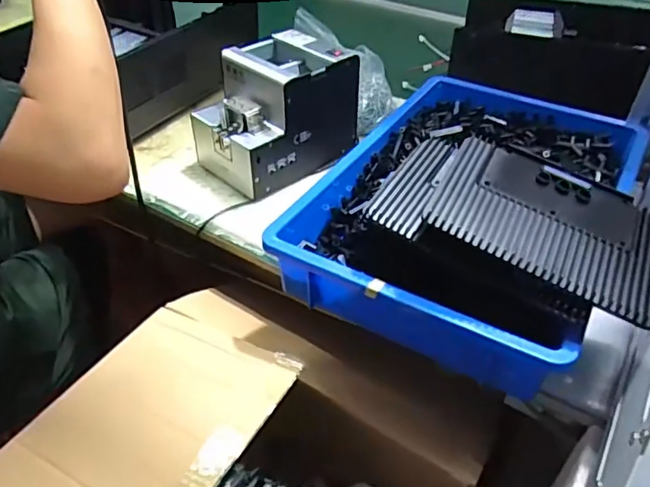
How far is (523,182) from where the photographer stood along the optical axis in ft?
1.579

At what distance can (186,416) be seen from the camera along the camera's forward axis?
50.9 cm

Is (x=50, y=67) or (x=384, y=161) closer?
(x=50, y=67)

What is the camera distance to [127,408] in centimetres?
52.2

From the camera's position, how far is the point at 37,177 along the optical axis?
0.453 m

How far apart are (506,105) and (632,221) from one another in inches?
12.79

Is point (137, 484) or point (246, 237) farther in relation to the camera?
point (246, 237)

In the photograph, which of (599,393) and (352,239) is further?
(352,239)

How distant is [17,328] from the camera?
2.365 feet

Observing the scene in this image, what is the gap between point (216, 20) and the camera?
83.2 centimetres

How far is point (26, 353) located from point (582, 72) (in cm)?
88.6

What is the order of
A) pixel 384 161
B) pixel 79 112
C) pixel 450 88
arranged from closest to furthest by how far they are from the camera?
pixel 79 112 < pixel 384 161 < pixel 450 88

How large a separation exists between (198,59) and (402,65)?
1.197 feet

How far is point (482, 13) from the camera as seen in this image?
97.1 centimetres

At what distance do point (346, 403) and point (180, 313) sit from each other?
8.31 inches

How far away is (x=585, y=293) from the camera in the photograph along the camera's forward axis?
1.353ft

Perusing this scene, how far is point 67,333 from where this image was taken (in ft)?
2.777

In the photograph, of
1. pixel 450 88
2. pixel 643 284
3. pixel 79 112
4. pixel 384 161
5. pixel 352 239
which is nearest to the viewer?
pixel 643 284

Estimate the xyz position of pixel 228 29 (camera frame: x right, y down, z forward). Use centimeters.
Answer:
(-14.9, -32.9, 85.1)

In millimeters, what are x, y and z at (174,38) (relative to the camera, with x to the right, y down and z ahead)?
(-210, -286, 772)

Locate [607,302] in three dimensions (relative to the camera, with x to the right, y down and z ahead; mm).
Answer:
(209, 44, 410)

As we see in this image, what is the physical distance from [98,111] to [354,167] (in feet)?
0.938

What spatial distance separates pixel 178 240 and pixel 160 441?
0.302 m
